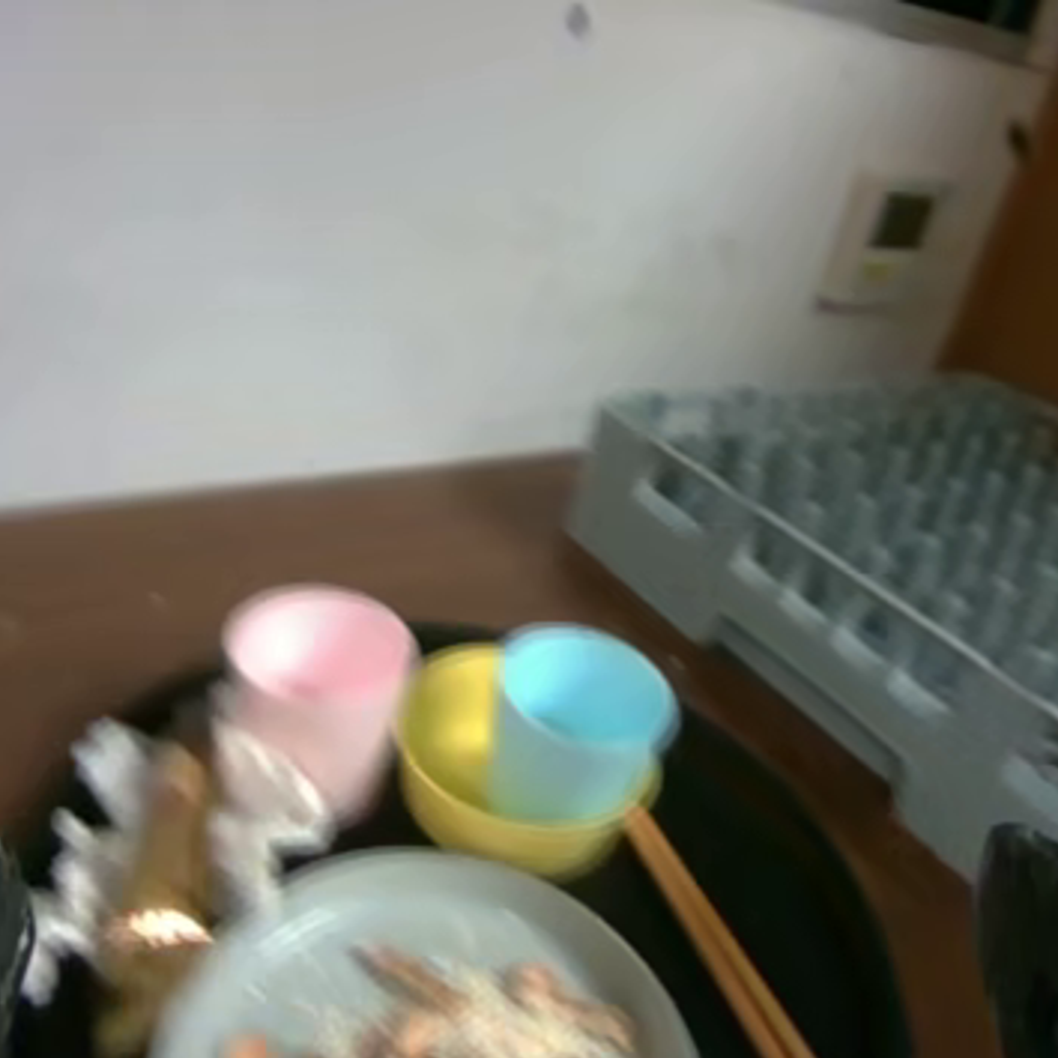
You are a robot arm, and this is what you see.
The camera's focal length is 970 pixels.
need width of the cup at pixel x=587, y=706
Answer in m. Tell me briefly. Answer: The width across the cup at pixel x=587, y=706 works out to 0.075 m.
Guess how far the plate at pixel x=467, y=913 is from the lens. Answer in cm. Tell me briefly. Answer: The distance between the lens and the plate at pixel x=467, y=913 is 41.0 cm.
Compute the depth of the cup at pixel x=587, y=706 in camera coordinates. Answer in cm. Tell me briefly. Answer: Seen from the camera, the cup at pixel x=587, y=706 lies at a depth of 44.3 cm.
